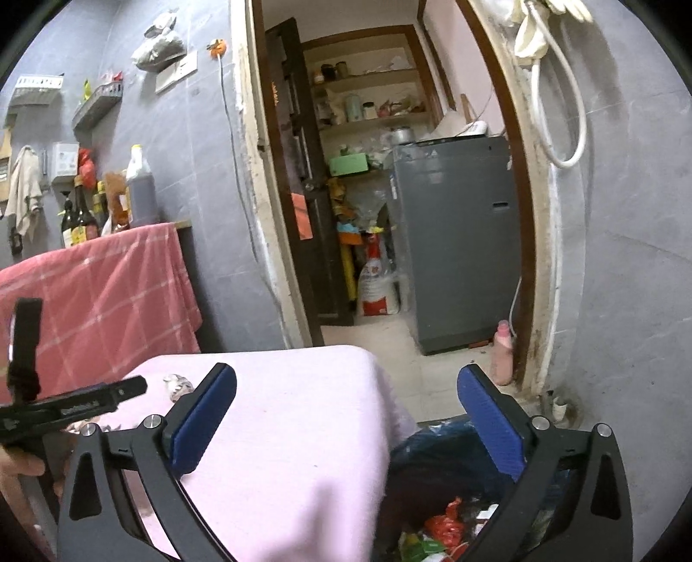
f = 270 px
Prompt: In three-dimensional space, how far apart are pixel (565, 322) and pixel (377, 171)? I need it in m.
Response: 1.43

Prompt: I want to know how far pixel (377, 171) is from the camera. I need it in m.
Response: 1.62

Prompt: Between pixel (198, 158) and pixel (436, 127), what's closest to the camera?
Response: pixel (198, 158)

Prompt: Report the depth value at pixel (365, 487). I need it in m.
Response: 0.15

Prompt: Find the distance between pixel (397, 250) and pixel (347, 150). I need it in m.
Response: 0.85

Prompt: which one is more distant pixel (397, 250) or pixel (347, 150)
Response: pixel (347, 150)

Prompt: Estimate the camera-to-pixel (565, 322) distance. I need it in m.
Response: 0.56

